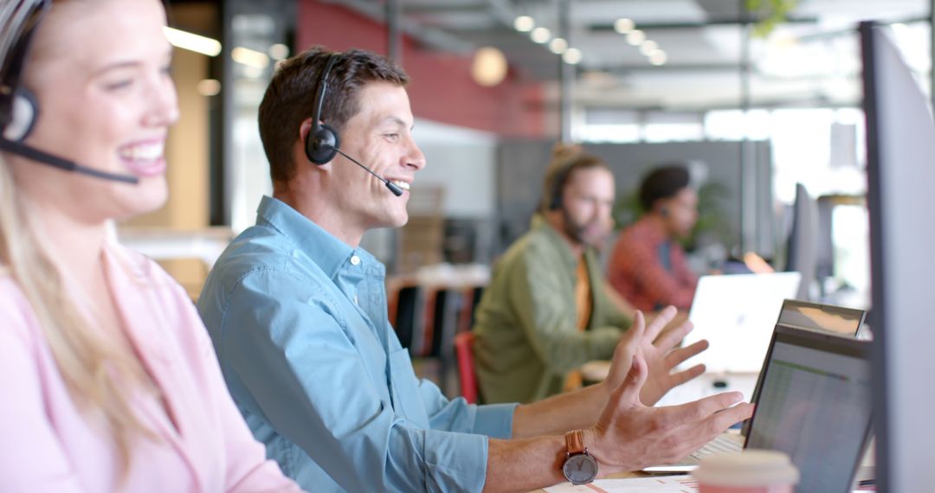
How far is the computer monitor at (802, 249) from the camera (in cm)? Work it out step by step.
Edge pixels: (802, 184), (797, 299)
True span ≈ 35.7 cm
Span in the image = √((802 - 797)² + (299 - 184)²) = 115 px
Focal length ≈ 1060 px
Distance = focal length × true span / span in the image = 1060 × 35.7 / 115 = 329.1 cm
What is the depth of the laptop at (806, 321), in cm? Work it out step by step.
Edge pixels: (755, 389), (866, 317)
True span ≈ 20.6 cm
Span in the image = √((866 - 755)² + (389 - 317)²) = 132 px
Distance = focal length × true span / span in the image = 1060 × 20.6 / 132 = 165.4 cm
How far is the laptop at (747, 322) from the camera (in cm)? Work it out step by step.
Edge pixels: (678, 367), (800, 274)
True span ≈ 38.4 cm
Span in the image = √((800 - 678)² + (367 - 274)²) = 153 px
Distance = focal length × true span / span in the image = 1060 × 38.4 / 153 = 266.0 cm
